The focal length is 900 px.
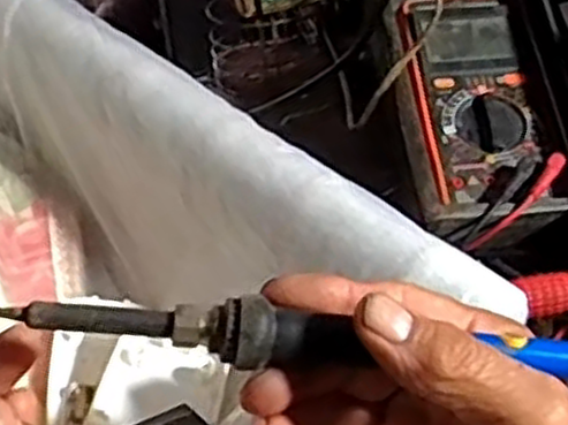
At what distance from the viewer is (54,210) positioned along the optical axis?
0.497m

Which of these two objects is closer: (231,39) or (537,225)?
(537,225)

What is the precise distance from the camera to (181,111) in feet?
1.447

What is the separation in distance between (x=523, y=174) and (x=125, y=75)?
9.14 inches

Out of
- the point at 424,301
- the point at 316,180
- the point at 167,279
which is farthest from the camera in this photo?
the point at 167,279

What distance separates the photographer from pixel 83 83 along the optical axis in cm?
47.1

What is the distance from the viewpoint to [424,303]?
300mm

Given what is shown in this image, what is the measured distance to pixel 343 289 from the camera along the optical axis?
29.2 cm

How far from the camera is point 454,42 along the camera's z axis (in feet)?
1.930

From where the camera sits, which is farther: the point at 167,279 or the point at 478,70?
the point at 478,70

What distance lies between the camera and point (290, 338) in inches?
10.96

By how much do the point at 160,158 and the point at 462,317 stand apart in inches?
7.58

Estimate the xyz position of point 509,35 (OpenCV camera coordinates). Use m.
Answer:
(0.150, -0.118, 0.587)

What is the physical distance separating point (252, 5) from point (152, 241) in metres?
0.223

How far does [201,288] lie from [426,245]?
12.2cm

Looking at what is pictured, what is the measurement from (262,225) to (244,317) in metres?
0.138

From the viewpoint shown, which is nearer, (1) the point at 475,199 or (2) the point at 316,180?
(2) the point at 316,180

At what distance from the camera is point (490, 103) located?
564 millimetres

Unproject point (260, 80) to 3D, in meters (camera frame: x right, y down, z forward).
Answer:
(-0.018, -0.101, 0.691)

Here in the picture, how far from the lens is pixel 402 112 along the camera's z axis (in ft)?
1.790

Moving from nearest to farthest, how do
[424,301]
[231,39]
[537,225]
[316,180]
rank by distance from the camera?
[424,301]
[316,180]
[537,225]
[231,39]

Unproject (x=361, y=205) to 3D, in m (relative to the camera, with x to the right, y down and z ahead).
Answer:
(0.034, -0.003, 0.394)

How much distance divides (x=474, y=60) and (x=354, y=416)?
329mm
